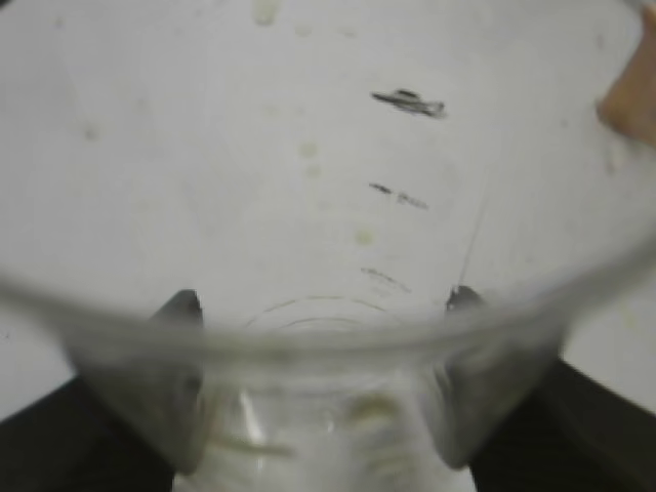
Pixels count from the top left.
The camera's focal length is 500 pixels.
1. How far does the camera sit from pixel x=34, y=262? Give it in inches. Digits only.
6
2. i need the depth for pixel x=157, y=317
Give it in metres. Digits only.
0.14
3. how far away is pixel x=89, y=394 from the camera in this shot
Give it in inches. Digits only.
3
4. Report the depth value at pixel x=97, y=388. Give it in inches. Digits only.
3
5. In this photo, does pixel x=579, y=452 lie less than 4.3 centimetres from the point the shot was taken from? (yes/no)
no
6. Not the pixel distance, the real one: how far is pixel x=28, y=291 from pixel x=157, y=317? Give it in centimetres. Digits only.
4
